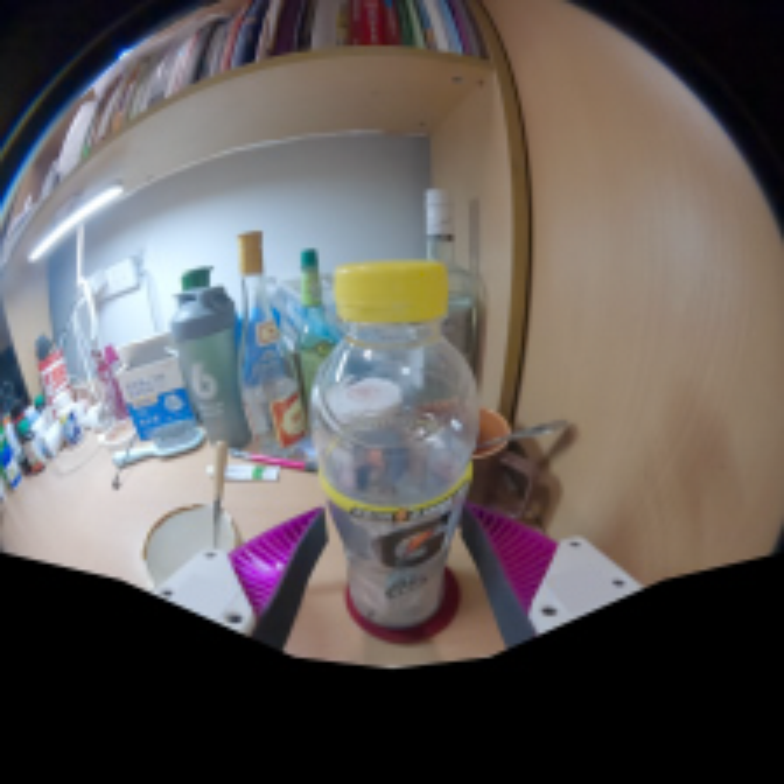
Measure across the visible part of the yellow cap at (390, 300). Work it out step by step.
Physical size ≈ 1.7 cm
Endpoints: (390, 264), (390, 320)
Size in pixels = 320 - 264 = 56 px
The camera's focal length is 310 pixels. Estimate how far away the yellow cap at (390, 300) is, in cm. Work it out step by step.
Distance from the camera = focal length × physical size / size in pixels = 310 × 1.7 / 56 = 9.4 cm
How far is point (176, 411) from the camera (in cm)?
41.5
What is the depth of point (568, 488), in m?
0.224
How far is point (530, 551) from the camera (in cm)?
9.3
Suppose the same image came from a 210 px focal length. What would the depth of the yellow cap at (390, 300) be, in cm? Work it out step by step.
Distance from the camera = focal length × physical size / size in pixels = 210 × 1.7 / 56 = 6.4 cm
